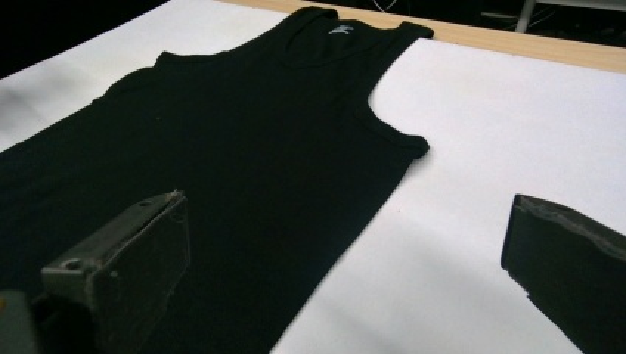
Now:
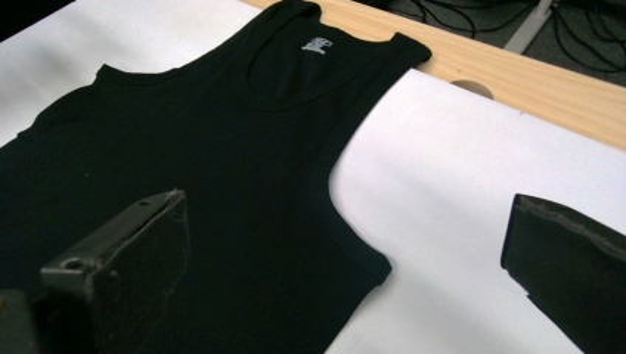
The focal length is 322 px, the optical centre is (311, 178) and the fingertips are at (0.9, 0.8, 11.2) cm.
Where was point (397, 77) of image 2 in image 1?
[411, 42]
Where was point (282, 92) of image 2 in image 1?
[318, 56]
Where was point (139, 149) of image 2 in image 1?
[201, 99]
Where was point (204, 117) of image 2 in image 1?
[254, 76]
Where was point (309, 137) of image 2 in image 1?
[346, 79]
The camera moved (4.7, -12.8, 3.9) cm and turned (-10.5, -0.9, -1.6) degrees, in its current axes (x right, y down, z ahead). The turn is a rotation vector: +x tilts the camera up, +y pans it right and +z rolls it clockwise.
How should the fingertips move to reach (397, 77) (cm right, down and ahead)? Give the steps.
Match in image 1: (411, 42)
Lens distortion: small
Corrected for the turn = (411, 42) rotated by (10.5, 0.9, 1.6) degrees = (432, -32)
Disparity in y = -32 - 77 = -109 px
Pixels from centre = -32 - 178 = -210 px
Depth = (focal length * move down - pixels from centre * move ahead) / disparity = (322 * (-12.8) - (-210) * 3.9) / (-109) = (-4121.6 - (-819)) / (-109) = -3302.6 / (-109) = 30.3 cm
Right of the camera = (x - centre x) * depth / focal length = (397 - 311) * 30.3 / 322 = 8.1 cm
Down from the camera = (y - centre y) * depth / focal length = (77 - 178) * 30.3 / 322 = -9.5 cm
Offset = (right, down, depth) - fingertips = (8.1, -9.5, 30.3) - (0.9, 0.8, 11.2) = (7.2, -10.3, 19.1) cm
Would closing now pinch that exact spot? no
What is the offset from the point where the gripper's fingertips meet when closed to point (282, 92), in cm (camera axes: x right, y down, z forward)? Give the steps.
Match in image 1: (318, 56)
Lens distortion: small
Corrected for the turn = (318, 56) rotated by (10.5, 0.9, 1.6) degrees = (329, -17)
Disparity in y = -17 - 92 = -109 px
Pixels from centre = -17 - 178 = -195 px
Depth = (focal length * move down - pixels from centre * move ahead) / disparity = (322 * (-12.8) - (-195) * 3.9) / (-109) = (-4121.6 - (-760.5)) / (-109) = -3361.1 / (-109) = 30.8 cm
Right of the camera = (x - centre x) * depth / focal length = (282 - 311) * 30.8 / 322 = -2.8 cm
Down from the camera = (y - centre y) * depth / focal length = (92 - 178) * 30.8 / 322 = -8.2 cm
Offset = (right, down, depth) - fingertips = (-2.8, -8.2, 30.8) - (0.9, 0.8, 11.2) = (-3.7, -9.0, 19.6) cm
Would closing now pinch that exact spot? no
